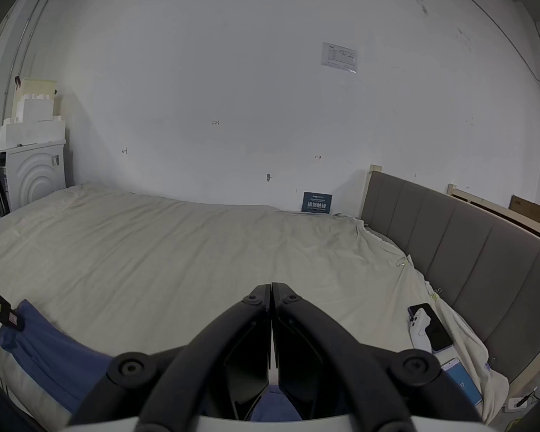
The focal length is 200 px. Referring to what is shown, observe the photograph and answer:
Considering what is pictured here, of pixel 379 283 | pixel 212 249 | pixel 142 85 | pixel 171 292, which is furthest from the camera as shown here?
pixel 142 85

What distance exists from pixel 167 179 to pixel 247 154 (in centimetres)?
52.2

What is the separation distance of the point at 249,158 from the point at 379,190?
72.4 centimetres

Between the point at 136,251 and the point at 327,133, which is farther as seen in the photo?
the point at 327,133

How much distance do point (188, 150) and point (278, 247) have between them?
2.584 feet

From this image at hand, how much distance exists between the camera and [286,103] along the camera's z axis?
984mm

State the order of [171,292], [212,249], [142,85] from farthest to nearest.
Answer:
[142,85], [212,249], [171,292]

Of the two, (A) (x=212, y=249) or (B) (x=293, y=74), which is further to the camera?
(B) (x=293, y=74)

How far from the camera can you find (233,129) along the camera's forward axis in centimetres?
103.3

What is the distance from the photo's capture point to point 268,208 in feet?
3.709

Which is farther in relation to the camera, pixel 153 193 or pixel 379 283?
pixel 153 193

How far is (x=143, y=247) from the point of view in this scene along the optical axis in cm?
58.3

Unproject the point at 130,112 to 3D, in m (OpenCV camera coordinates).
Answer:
(-0.905, -0.637, 0.968)

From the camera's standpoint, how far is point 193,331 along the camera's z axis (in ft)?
1.164

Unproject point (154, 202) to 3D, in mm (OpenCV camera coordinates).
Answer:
(-644, -66, 994)

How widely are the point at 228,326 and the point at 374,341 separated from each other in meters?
0.446

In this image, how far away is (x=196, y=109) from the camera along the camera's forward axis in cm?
98.7

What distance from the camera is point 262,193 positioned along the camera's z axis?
3.811 feet

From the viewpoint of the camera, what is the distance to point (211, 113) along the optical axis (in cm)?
99.8

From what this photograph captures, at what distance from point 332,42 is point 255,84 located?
54.6 cm

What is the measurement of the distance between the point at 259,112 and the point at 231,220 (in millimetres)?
607

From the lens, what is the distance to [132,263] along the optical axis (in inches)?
19.53

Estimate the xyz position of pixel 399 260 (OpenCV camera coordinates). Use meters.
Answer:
(0.472, 0.174, 0.626)
